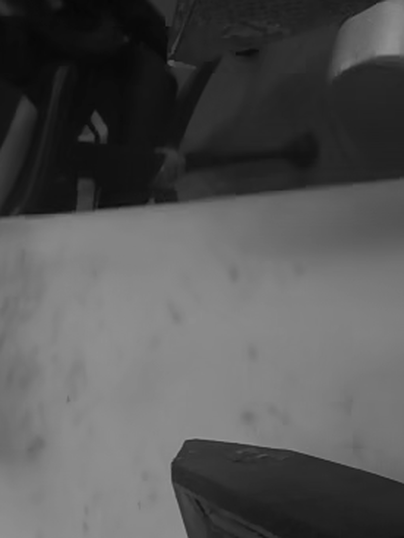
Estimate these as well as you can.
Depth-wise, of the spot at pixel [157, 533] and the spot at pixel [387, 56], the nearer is the spot at pixel [157, 533].
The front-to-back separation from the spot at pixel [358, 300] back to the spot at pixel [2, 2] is 624 millimeters.
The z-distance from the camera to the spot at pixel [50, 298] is 323 millimeters.
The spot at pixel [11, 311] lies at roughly 358 millimeters from the camera.
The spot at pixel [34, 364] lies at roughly 325 millimeters from the camera.
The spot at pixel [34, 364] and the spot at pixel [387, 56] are 258 millimeters apart.
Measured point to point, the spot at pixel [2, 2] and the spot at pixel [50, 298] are 655 millimeters apart.
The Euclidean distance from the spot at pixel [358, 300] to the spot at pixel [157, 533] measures 128 millimeters.
